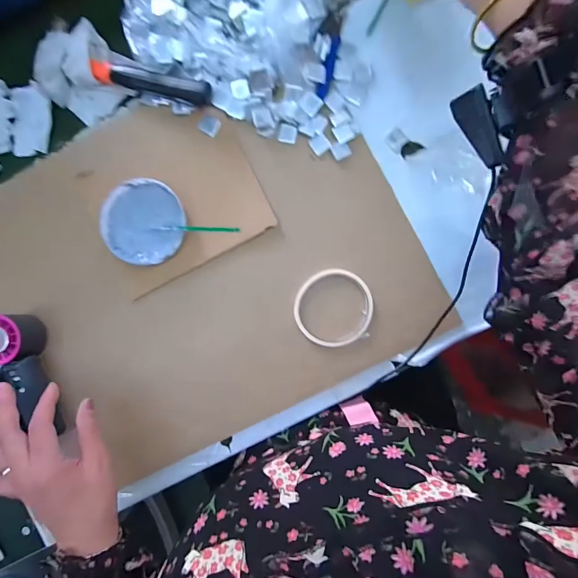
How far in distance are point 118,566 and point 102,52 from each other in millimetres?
574

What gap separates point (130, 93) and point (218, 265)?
9.75 inches

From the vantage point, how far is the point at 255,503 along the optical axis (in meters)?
0.236

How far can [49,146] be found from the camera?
44.8 centimetres

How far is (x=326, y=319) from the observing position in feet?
1.360

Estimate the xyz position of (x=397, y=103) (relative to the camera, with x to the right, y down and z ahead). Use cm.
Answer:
(12.2, -21.2, 44.2)

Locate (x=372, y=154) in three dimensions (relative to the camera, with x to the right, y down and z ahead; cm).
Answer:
(9.4, -15.5, 43.7)

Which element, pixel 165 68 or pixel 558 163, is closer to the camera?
pixel 558 163

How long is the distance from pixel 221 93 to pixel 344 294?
279 millimetres

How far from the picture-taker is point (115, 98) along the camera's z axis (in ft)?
1.538

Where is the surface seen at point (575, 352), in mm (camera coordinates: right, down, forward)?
(193, 45, 255)

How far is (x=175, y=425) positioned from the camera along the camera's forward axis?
1.502 ft

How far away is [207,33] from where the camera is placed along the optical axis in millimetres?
434

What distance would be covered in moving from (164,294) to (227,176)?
0.166 m

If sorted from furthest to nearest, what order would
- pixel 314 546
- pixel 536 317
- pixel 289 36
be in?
pixel 289 36 → pixel 536 317 → pixel 314 546

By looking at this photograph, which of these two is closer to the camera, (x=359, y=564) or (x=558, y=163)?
(x=359, y=564)

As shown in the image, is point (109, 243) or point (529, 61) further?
point (109, 243)

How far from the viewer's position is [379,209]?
44.0cm

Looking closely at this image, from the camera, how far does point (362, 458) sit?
235mm

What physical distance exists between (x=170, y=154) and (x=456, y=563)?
451 millimetres

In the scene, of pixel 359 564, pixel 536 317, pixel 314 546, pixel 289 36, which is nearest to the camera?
pixel 359 564

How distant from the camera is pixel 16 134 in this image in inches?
17.69

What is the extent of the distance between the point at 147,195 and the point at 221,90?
0.152 metres
